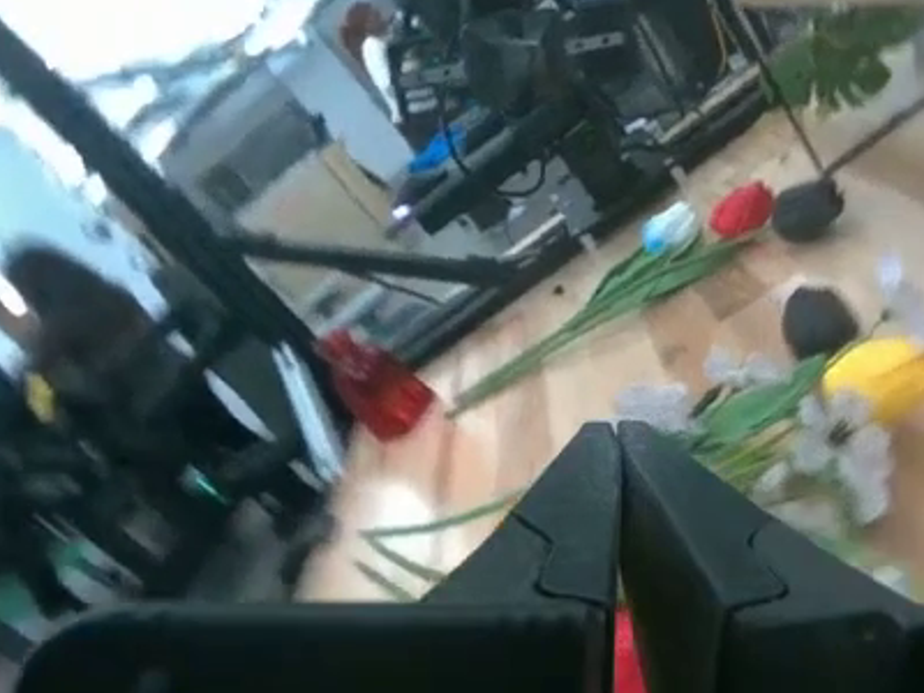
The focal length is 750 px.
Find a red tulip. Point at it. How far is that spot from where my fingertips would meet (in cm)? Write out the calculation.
Where the fingertips would meet: at (615, 448), depth ≈ 10.9 cm
Red tulip: at (742, 211), depth ≈ 51.5 cm
Forward = object depth - fingertip depth = 51.5 - 10.9 = 40.6 cm
Right of the fingertips ≈ 12.7 cm
Down from the fingertips ≈ -9.3 cm
Distance = sqrt(forward^2 + right^2 + down^2) = sqrt(40.6^2 + 12.7^2 + (-9.3)^2) = 43.5 cm
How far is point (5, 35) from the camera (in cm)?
65.5
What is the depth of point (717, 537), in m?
0.070
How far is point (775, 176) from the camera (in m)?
0.579
